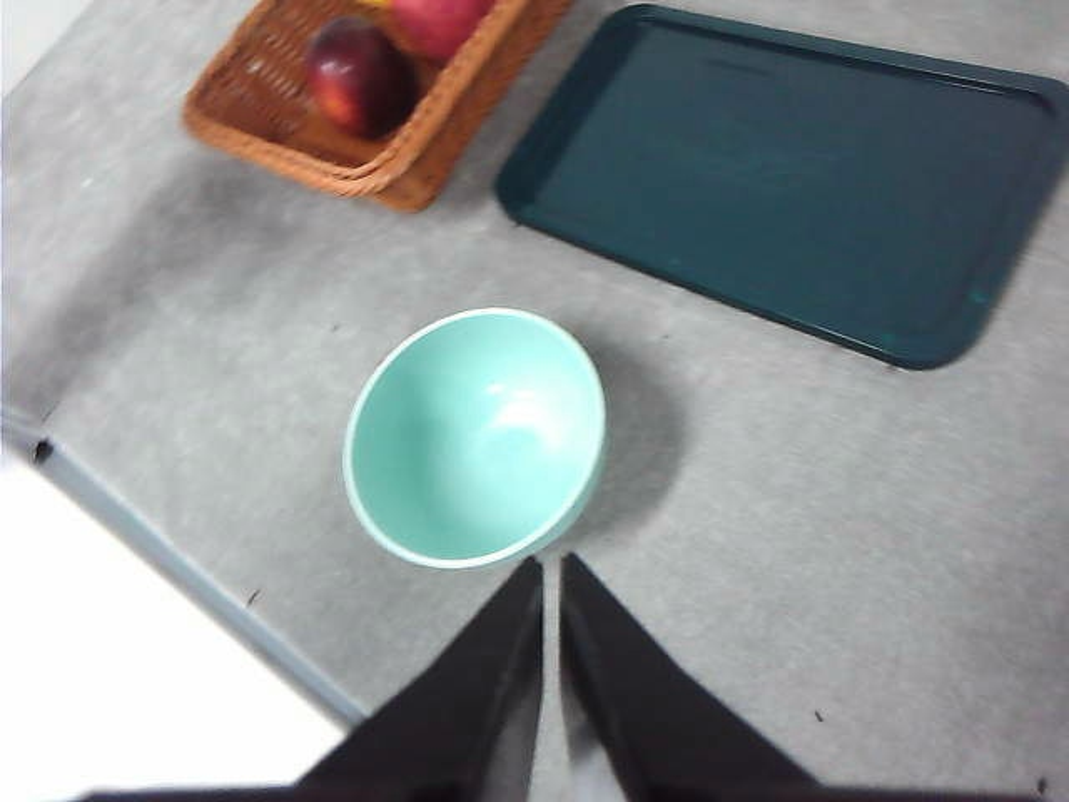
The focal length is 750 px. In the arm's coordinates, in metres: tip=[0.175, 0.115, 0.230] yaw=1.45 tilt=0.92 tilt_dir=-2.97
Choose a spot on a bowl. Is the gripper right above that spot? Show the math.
Bowl: at (476, 433)
Going straight down, the gripper lands at: (732, 717)
Offset right in the image ≈ -0.113 m
Offset up in the image ≈ 0.134 m
Image right, in the arm's axes = (cos(yaw), sin(yaw)) = (cos(1.45), sin(1.45)) = (0.121, 0.993)
Image up, in the arm's axes = (-sin(yaw), cos(yaw)) = (-0.993, 0.121)
Move = offset right × image right + offset up × image up = -0.113 × (0.121, 0.993) + 0.134 × (-0.993, 0.121) = (-0.147, -0.096) m
Goal = tip + move = (0.175, 0.115) + (-0.147, -0.096) = (0.028, 0.019) m
Length of the move = √((-0.147)² + (-0.096)²) = 0.176 m
Lined up (within 0.02 m)? 0.176 ≥ 0.02, so no
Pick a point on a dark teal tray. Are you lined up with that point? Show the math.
Dark teal tray: at (844, 191)
Going straight down, the gripper lands at: (732, 717)
Offset right in the image ≈ 0.080 m
Offset up in the image ≈ 0.236 m
Image right, in the arm's axes = (cos(yaw), sin(yaw)) = (cos(1.45), sin(1.45)) = (0.121, 0.993)
Image up, in the arm's axes = (-sin(yaw), cos(yaw)) = (-0.993, 0.121)
Move = offset right × image right + offset up × image up = 0.080 × (0.121, 0.993) + 0.236 × (-0.993, 0.121) = (-0.225, 0.108) m
Goal = tip + move = (0.175, 0.115) + (-0.225, 0.108) = (-0.050, 0.223) m
Length of the move = √((-0.225)² + 0.108²) = 0.250 m
Lined up (within 0.02 m)? 0.250 ≥ 0.02, so no
